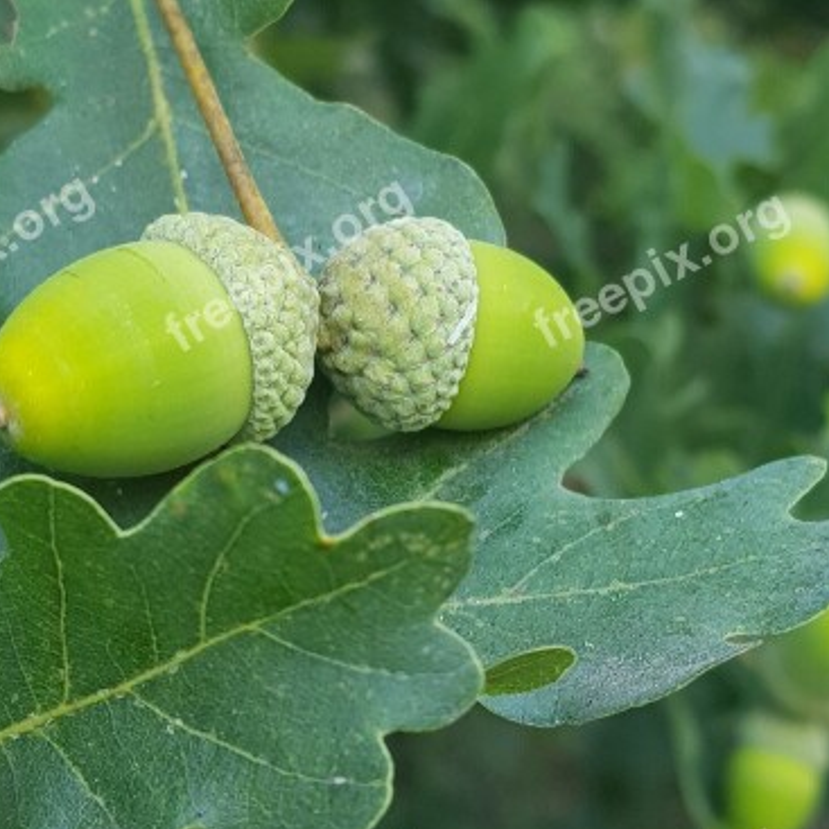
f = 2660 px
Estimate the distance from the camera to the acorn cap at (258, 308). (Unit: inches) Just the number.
9

